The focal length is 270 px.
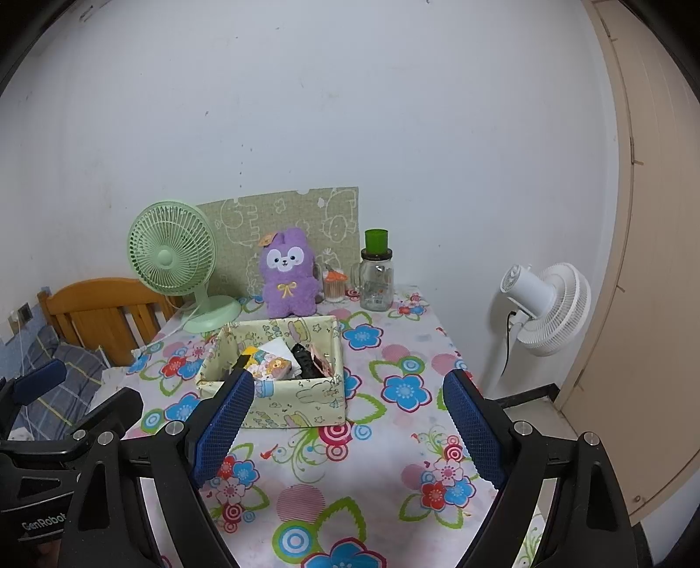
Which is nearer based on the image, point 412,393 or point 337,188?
point 412,393

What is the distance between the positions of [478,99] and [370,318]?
2.244ft

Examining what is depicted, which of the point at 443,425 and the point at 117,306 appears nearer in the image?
the point at 443,425

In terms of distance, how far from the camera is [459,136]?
0.59 m

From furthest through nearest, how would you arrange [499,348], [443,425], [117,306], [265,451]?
[499,348], [117,306], [443,425], [265,451]

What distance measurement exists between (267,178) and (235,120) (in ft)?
0.62

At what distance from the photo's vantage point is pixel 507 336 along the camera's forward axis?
686 mm

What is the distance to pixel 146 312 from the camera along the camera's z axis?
0.72 m

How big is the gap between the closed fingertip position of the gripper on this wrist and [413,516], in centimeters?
23.8

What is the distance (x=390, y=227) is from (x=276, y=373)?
50.7cm

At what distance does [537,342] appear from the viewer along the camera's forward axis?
59.7 centimetres

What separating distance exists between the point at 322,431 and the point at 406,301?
423mm

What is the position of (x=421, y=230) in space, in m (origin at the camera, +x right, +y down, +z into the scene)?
(0.201, -0.190, 0.702)

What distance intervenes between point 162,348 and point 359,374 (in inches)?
18.53

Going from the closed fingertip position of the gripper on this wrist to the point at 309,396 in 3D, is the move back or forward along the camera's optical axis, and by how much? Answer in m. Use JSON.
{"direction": "forward", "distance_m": 0.187}

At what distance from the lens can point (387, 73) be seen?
50.2 cm

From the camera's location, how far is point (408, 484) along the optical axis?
0.862 feet

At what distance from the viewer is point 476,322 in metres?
0.85

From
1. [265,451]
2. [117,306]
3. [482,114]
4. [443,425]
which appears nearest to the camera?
[265,451]

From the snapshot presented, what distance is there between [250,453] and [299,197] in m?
0.58

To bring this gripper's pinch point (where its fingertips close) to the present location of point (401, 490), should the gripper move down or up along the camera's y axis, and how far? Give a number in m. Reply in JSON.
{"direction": "down", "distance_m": 0.190}

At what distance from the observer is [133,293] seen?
0.68m

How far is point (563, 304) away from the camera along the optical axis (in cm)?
54.5

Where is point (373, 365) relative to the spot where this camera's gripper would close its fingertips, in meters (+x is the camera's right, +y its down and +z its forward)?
(0.044, 0.082, 0.342)

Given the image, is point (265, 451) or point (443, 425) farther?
point (443, 425)

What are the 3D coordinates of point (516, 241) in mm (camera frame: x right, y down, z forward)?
(536, -185, 724)

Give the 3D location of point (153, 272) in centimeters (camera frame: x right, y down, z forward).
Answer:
(-41.6, -5.7, 46.5)
